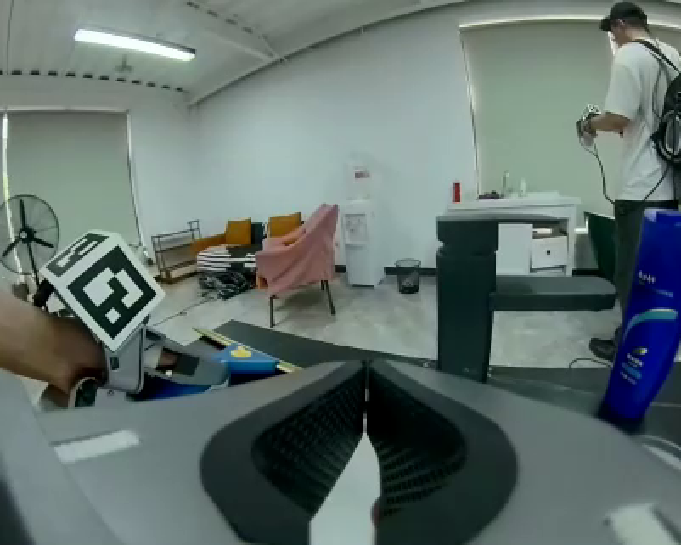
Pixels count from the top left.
In this image, the depth of the spot at [262, 138] is roughly two hundred fifty-nine centimetres.
Measured from the camera, the spot at [223, 101] is two hundred seventy centimetres away.
Of the pair the spot at [281, 209] and the spot at [532, 269], the one farther out is the spot at [281, 209].
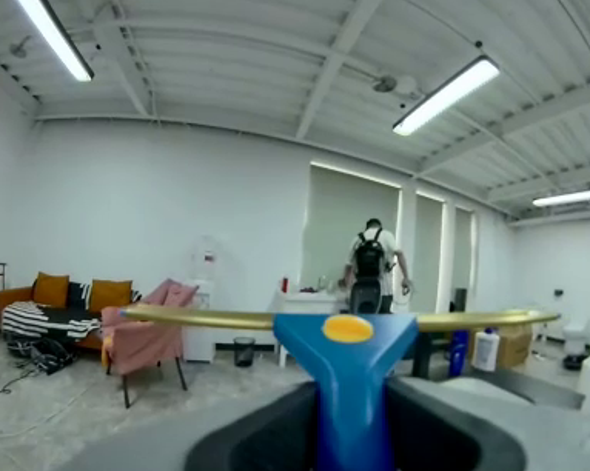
In this image, the depth of the spot at [128, 207] is roughly two hundred twenty-three centimetres.
Measured from the camera, the spot at [279, 365] is two hundred three centimetres away.
Of the pair the spot at [478, 188] and the spot at [182, 83], the one farther out is the spot at [478, 188].
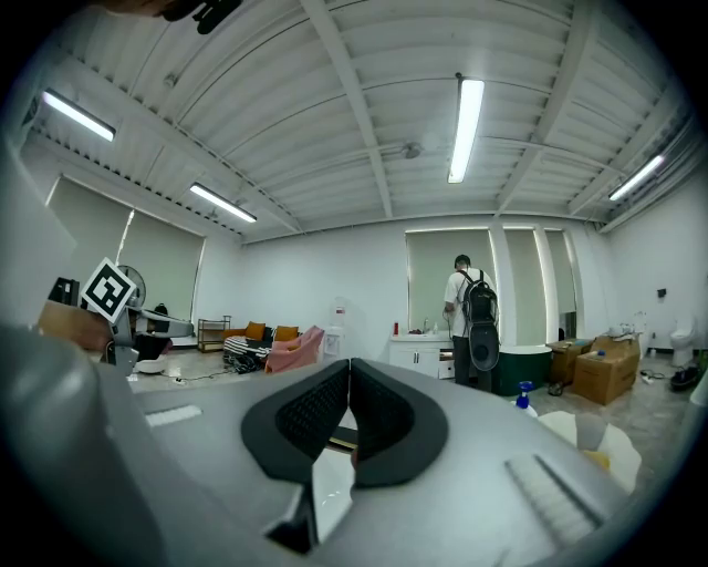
In this image, the depth of the spot at [354, 121] is roughly one hundred fifteen centimetres.
Measured from the camera, the spot at [407, 348] is one hundred seventy-nine centimetres away.
Of the pair the spot at [210, 330] and the spot at [252, 248], the one farther out is the spot at [252, 248].
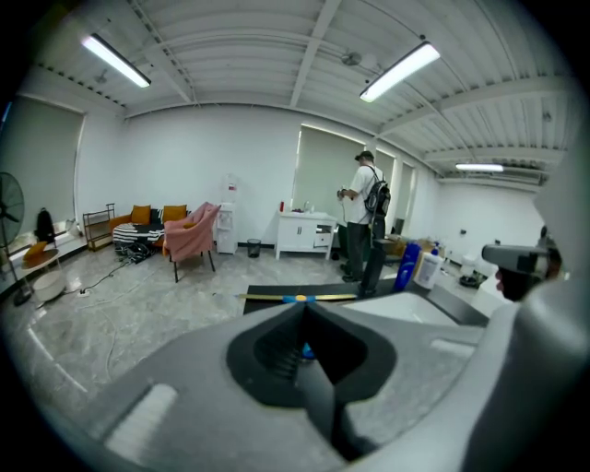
In this image, the depth of the spot at [330, 229] is roughly two hundred twenty-two centimetres.
Measured from the camera, the spot at [309, 197] is two hundred forty centimetres away.
